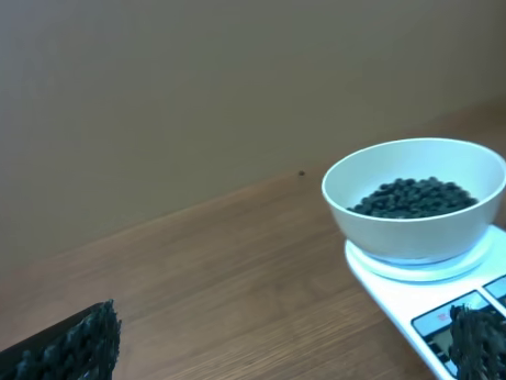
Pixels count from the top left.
What's the z-distance of the bowl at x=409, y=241 from the camera, in mm? Digits only. Answer: 281
Measure how far the small white rectangular digital scale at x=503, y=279 is from the gripper's fingertips. I need it in mm. Digits only. Answer: 278
I need to line up with the bowl. How far sideways, in mm? Digits only. Use signs: + is right. Answer: 92
